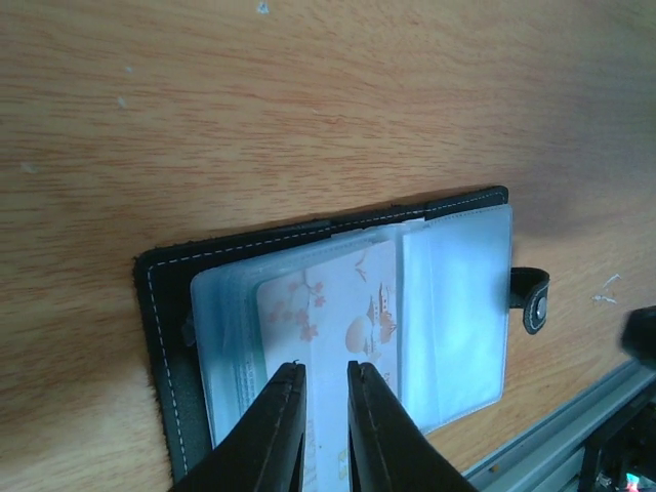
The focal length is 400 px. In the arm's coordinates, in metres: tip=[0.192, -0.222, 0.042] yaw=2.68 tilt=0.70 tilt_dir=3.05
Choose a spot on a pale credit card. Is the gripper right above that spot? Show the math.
Pale credit card: at (349, 308)
Spot straight below the gripper: (282, 352)
Error right in the picture ≈ 0.025 m
Error up in the picture ≈ 0.007 m
Picture right, in the arm's axes = (cos(yaw), sin(yaw)) = (cos(2.68), sin(2.68)) = (-0.895, 0.445)
Picture up, in the arm's axes = (-sin(yaw), cos(yaw)) = (-0.445, -0.895)
Move = error right × picture right + error up × picture up = 0.025 × (-0.895, 0.445) + 0.007 × (-0.445, -0.895) = (-0.025, 0.005) m
Target = tip + move = (0.192, -0.222) + (-0.025, 0.005) = (0.167, -0.217) m
Distance to move = √((-0.025)² + 0.005²) = 0.025 m
Lined up (within 0.02 m)? 0.025 ≥ 0.02, so no
